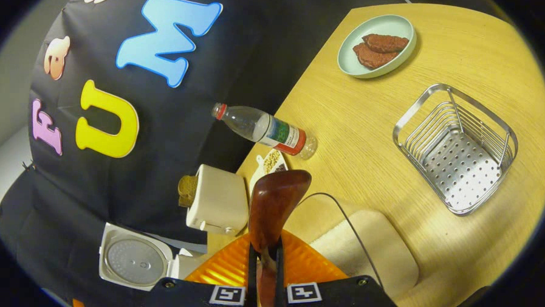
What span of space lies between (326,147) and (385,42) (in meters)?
0.274

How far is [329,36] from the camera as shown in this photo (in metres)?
0.585

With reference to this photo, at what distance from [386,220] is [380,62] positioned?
304 mm

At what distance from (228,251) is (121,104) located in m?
0.767

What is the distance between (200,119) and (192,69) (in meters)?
0.210

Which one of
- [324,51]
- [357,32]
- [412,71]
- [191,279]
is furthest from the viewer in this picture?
[324,51]

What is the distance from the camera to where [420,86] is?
22.1 cm

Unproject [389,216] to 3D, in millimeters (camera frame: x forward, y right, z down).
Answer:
(215, 155, 94)

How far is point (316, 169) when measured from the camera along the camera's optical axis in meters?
0.386

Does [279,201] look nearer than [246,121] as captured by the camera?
Yes

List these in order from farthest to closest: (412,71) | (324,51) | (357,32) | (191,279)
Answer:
(324,51) > (357,32) > (412,71) > (191,279)

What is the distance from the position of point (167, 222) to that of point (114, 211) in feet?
1.090

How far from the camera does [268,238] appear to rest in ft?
0.348

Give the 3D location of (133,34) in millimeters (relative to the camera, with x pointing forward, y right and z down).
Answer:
(431, -489, -480)

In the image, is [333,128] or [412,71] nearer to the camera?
[412,71]

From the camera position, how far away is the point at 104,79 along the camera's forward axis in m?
0.489

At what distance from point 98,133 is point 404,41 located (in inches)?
41.30

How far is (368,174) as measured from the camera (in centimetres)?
27.4

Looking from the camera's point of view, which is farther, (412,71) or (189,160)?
(189,160)

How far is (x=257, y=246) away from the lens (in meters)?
0.110

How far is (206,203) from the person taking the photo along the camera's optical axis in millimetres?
474

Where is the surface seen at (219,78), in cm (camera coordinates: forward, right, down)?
(60.9, -17.9, -29.0)

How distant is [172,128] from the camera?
0.669 m
